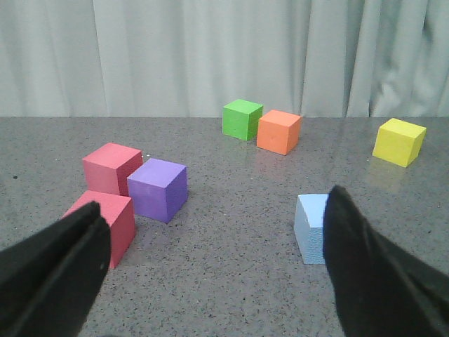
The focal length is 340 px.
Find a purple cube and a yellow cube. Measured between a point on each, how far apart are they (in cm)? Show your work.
Purple cube: pixel (158, 184), depth: about 45.3 cm
Yellow cube: pixel (400, 138), depth: about 60.6 cm
Gap across the image: about 40.0 cm
Depth gap = 60.6 - 45.3 = 15.3 cm
Distance = sqrt(gap across the image^2 + depth gap^2) = sqrt(40.0^2 + 15.3^2) = 42.8 cm
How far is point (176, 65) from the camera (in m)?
0.749
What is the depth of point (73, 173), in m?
0.584
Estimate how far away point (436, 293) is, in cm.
6.5
